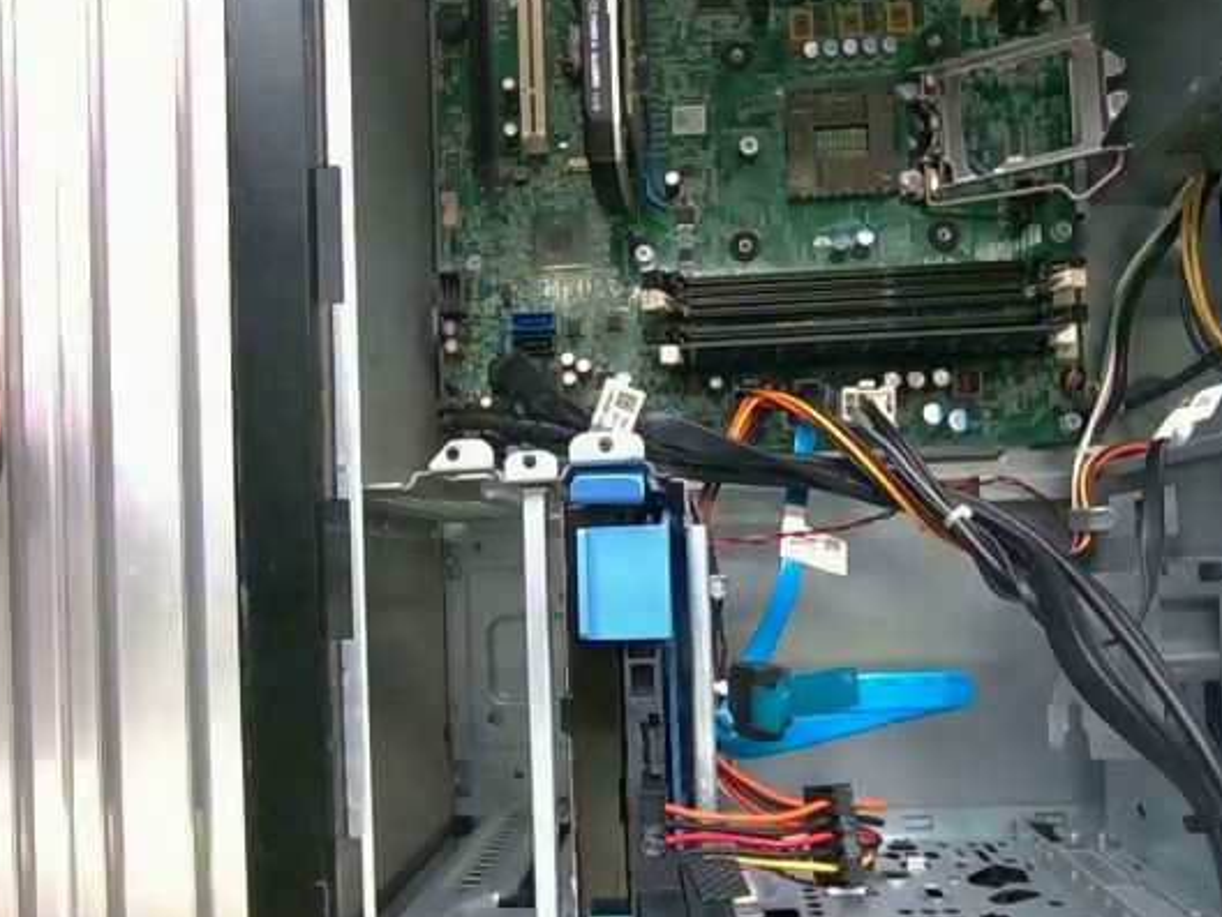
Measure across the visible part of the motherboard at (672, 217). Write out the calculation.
Physical size ≈ 24.4 cm
Endpoints: (437, 217), (1079, 217)
Size in pixels = 1079 − 437 = 642 px
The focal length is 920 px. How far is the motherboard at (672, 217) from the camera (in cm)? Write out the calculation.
Distance = focal length × physical size / size in pixels = 920 × 24.4 / 642 = 35.0 cm
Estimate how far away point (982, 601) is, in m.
0.360
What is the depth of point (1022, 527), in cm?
28.8
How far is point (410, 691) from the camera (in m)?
0.316
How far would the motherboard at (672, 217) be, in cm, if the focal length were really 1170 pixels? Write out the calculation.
Distance = focal length × physical size / size in pixels = 1170 × 24.4 / 642 = 44.5 cm
